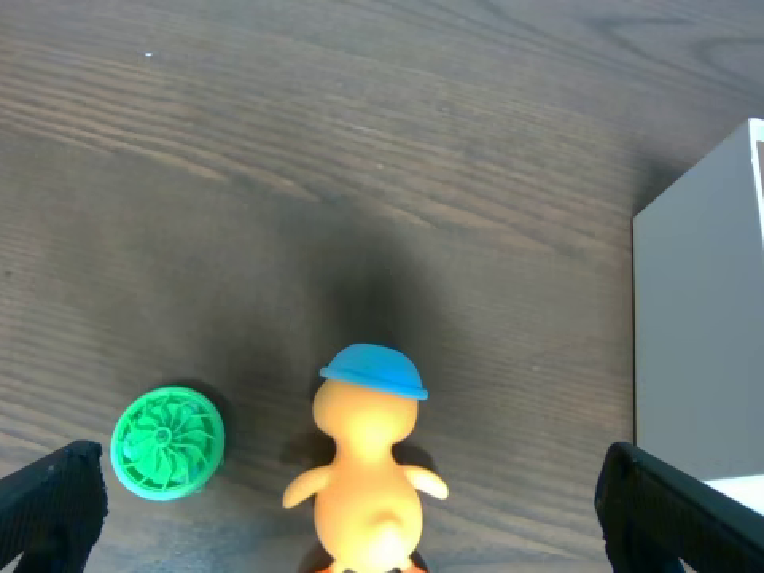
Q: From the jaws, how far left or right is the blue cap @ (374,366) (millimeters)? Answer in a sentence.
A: The arm's lateral step to align the jaws with the blue cap @ (374,366) is 15 mm to the right.
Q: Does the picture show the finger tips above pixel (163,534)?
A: Yes.
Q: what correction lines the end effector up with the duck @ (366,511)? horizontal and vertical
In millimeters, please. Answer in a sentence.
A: Getting the TCP in line with the duck @ (366,511) takes 10 mm to the right and 110 mm down.
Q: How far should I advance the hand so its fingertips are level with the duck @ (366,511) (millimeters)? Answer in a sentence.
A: Along the gripper's pointing direction, the duck @ (366,511) lies ahead of the fingertips by 84 mm.
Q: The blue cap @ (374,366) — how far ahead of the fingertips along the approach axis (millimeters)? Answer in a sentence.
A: Looking down the gripper's axis, the fingertips are behind the blue cap @ (374,366) by 135 mm.
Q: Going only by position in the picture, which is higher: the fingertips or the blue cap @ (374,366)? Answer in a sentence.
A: The blue cap @ (374,366) is higher in the picture.
